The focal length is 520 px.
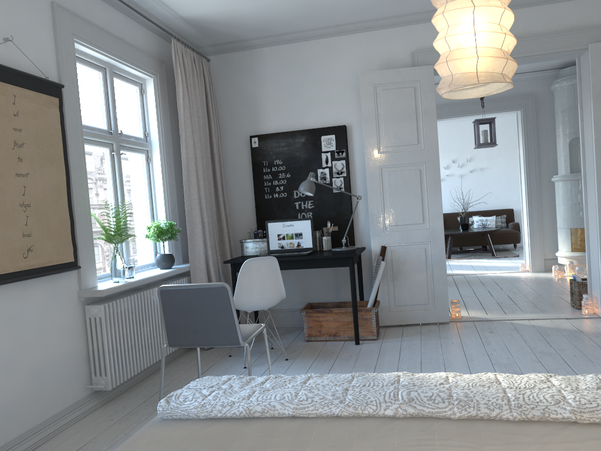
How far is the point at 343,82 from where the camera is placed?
16.1 feet

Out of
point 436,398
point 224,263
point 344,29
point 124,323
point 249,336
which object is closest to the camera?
point 436,398

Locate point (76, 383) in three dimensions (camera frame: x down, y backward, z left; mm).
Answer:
(906, -3185, 1371)

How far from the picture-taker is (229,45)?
5050 mm

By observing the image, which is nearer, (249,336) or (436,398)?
(436,398)

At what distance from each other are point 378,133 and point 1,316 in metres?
3.33

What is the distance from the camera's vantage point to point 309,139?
497cm

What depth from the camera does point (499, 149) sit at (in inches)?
442

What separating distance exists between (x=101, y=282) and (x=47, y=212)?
2.56 feet

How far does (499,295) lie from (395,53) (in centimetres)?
299

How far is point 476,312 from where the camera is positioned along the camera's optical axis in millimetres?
5177

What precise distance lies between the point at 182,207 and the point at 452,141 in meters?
8.19

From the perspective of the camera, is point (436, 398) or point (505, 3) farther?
point (505, 3)

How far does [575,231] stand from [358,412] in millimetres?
6430

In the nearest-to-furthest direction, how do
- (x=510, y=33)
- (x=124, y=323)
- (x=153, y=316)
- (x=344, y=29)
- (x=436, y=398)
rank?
(x=436, y=398) → (x=510, y=33) → (x=124, y=323) → (x=153, y=316) → (x=344, y=29)

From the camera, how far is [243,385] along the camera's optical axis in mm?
1678

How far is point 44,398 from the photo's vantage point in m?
2.91

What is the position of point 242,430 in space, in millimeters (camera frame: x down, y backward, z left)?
(538, -1436, 160)

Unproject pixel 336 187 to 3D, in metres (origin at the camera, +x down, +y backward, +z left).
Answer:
(-0.45, -4.94, -0.34)

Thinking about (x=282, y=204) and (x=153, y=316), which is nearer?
(x=153, y=316)

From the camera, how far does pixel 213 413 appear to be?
60.2 inches

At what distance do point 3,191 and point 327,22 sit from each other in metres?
3.18

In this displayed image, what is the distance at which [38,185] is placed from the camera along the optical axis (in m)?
2.92
